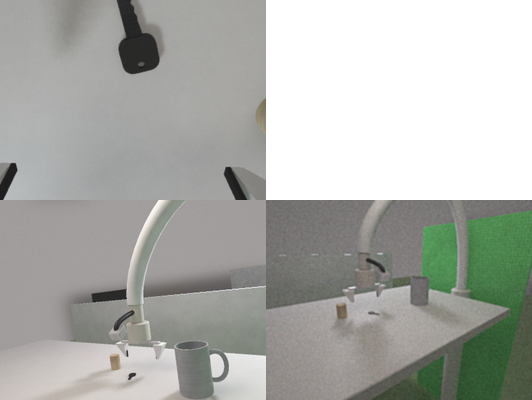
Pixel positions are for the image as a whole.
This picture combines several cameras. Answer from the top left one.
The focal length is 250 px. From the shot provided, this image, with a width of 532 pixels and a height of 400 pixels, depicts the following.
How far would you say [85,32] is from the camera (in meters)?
0.121

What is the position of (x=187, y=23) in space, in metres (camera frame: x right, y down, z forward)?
(0.027, -0.038, 0.122)

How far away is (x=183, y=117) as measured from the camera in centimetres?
15.2

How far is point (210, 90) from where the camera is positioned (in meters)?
0.143

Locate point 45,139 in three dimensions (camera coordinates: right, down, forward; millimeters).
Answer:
(-56, 24, 155)

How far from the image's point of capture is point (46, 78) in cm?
13.3

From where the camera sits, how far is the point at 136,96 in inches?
5.60

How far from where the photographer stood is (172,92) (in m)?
0.142

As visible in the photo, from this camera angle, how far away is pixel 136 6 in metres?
0.116

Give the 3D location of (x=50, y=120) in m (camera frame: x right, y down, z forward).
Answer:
(-0.050, 0.012, 0.147)

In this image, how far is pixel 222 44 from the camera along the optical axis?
129 mm

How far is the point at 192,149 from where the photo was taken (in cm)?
16.5
